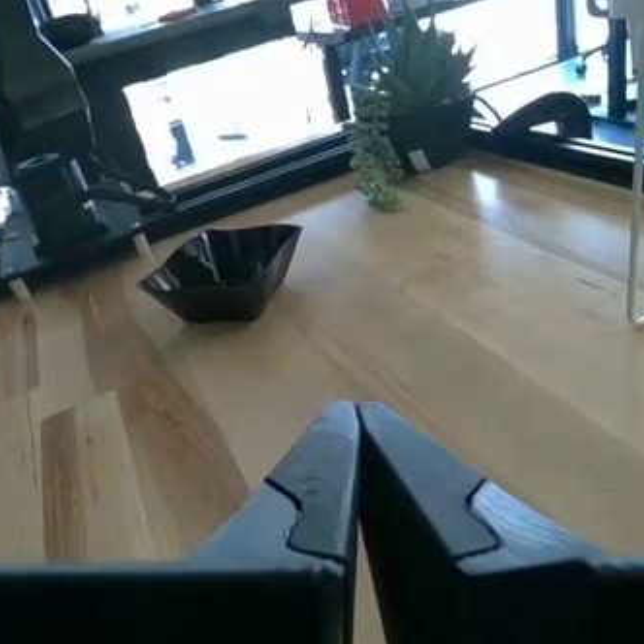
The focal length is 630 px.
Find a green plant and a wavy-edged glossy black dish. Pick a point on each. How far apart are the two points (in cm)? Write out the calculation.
Green plant: pixel (421, 70), depth ≈ 51.2 cm
Wavy-edged glossy black dish: pixel (224, 257), depth ≈ 44.8 cm
Gap across the image ≈ 22.2 cm
Depth gap = 51.2 − 44.8 = 6.4 cm
Straight-line distance = √(gap across the image² + depth gap²) = √(22.2² + 6.4²) = 23.1 cm
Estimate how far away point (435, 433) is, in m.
0.275
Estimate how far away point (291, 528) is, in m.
0.063
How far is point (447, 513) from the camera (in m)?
0.066
